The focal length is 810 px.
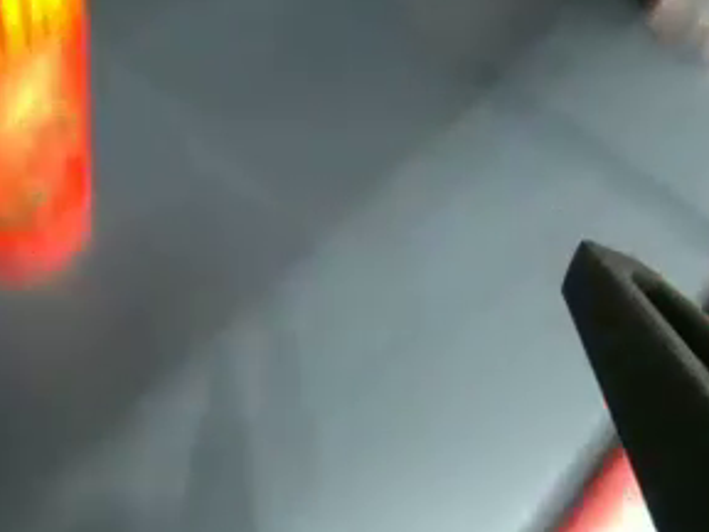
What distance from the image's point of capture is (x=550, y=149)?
0.349 m

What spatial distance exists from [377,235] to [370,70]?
0.079 metres

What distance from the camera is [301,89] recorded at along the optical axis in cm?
33.0

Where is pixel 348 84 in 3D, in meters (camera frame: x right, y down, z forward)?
(-0.005, -0.073, 0.338)

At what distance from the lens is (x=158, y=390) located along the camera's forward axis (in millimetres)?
254

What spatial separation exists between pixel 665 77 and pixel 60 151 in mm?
273

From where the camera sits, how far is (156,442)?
0.808ft

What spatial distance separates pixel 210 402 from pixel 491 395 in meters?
0.097

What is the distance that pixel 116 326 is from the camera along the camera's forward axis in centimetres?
26.1

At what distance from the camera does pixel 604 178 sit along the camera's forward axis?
35.0cm

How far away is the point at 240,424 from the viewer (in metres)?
0.257

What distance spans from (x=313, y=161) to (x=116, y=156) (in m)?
0.075

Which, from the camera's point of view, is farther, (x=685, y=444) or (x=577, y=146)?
(x=577, y=146)

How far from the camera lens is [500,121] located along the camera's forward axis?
35.0cm

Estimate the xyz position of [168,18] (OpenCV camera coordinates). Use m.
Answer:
(-0.077, -0.102, 0.328)

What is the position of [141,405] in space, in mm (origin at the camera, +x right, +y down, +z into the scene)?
(-69, 45, 250)

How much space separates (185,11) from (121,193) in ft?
0.306

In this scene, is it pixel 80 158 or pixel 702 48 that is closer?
pixel 80 158

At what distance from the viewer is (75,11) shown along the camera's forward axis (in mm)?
203

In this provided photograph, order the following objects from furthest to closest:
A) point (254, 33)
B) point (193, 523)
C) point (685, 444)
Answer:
point (254, 33), point (193, 523), point (685, 444)

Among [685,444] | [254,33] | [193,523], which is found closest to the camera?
[685,444]

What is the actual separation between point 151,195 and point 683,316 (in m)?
0.211

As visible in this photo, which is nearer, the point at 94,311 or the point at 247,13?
the point at 94,311
